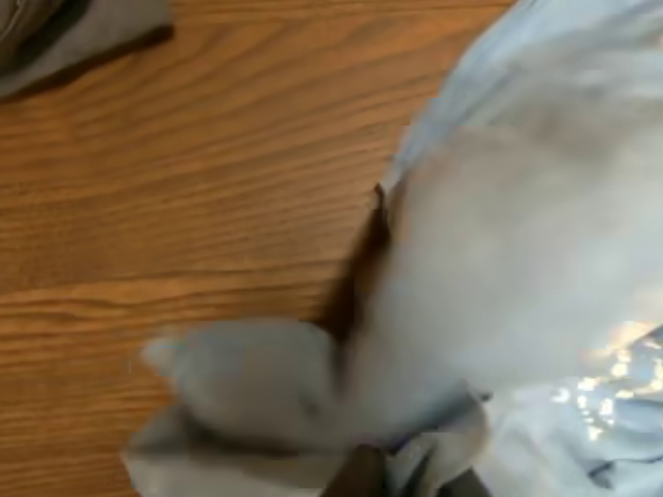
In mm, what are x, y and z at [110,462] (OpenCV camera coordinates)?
(-101, 100, 274)

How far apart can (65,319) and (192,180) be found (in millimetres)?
88

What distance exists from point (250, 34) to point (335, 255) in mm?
120

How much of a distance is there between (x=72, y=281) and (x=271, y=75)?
138 millimetres

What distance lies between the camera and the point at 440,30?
0.974 ft

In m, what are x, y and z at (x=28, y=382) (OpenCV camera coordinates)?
(-0.138, 0.062, 0.279)

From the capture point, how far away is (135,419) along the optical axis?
0.906 ft

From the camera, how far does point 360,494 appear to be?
0.240 feet

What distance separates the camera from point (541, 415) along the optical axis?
10.08 inches

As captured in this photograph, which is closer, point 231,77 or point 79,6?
point 79,6

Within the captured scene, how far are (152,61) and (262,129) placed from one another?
0.06 meters

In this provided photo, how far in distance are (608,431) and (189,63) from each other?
0.28 m

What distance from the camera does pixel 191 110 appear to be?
29.4cm

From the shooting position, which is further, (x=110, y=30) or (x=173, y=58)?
(x=173, y=58)

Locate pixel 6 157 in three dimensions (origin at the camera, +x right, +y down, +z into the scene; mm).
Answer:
(-152, -42, 292)

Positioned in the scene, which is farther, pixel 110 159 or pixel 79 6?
pixel 110 159

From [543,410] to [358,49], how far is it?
0.20 meters

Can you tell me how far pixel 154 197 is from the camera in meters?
0.29

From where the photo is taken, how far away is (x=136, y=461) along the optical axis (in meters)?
0.27

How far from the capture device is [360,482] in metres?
0.08

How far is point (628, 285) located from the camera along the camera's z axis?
0.25 m
